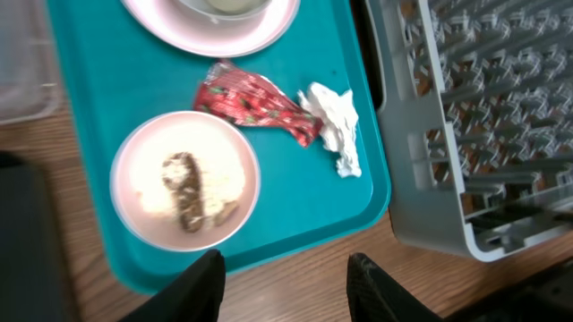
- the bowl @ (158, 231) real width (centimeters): 12
